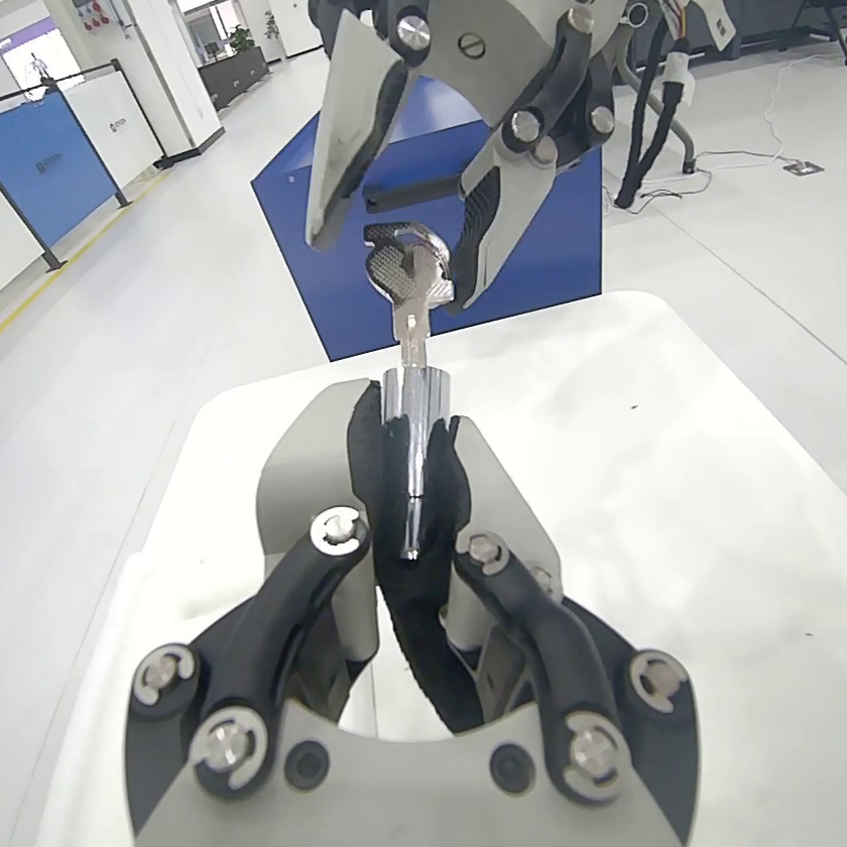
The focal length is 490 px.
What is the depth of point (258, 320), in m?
2.164
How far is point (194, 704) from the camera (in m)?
0.066
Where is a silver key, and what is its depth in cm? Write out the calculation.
Pixel: (406, 264)
Opposite edges: (402, 223), (422, 366)
Size in the image = √((422 - 402)² + (366 - 223)²) = 144 px
Actual size ≈ 4.0 cm
Distance = focal length × actual size / size in the image = 490 × 4.0 / 144 = 13.6 cm
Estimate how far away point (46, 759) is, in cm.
95.4
